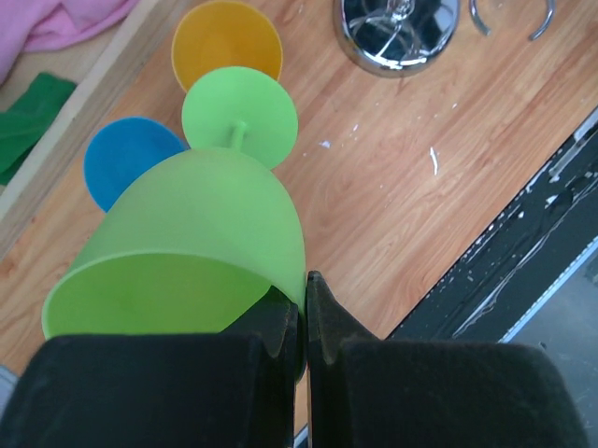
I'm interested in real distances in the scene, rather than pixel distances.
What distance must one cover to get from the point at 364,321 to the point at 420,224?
146 millimetres

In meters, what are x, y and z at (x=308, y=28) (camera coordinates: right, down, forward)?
(0.005, -0.236, 0.430)

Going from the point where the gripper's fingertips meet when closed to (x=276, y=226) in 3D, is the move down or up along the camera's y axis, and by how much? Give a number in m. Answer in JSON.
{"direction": "up", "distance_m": 0.019}

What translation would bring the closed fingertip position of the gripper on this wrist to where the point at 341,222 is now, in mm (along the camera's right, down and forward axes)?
(47, -24, 312)

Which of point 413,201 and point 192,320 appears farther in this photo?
point 413,201

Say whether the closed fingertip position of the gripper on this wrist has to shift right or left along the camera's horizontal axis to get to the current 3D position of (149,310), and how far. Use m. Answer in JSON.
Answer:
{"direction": "left", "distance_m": 0.062}

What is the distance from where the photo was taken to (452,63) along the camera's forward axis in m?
0.44

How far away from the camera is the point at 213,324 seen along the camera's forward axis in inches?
6.16

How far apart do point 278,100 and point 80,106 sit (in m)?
0.27

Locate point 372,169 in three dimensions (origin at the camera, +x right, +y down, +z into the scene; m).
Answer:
(0.084, -0.072, 0.455)

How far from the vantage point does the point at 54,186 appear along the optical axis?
436 millimetres

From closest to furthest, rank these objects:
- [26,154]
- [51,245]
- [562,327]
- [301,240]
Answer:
1. [301,240]
2. [26,154]
3. [51,245]
4. [562,327]

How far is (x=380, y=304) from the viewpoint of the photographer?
0.48 meters

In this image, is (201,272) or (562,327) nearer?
(201,272)

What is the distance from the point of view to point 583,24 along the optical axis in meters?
0.45

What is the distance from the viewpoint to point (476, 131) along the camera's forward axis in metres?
0.46

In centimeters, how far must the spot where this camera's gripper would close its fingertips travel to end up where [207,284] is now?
4.3

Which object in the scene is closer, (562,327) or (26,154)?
(26,154)

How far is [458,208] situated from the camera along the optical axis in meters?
0.47

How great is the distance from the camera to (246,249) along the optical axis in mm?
104

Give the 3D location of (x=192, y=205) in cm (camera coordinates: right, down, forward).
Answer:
(-3.4, -0.7, 11.0)

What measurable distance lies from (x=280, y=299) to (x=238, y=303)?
0.203 feet

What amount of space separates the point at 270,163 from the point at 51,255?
362mm

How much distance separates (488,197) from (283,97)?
34.9 centimetres

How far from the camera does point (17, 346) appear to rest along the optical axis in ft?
1.51

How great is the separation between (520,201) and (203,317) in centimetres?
45.5

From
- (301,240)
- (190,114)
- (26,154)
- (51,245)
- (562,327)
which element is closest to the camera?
(301,240)
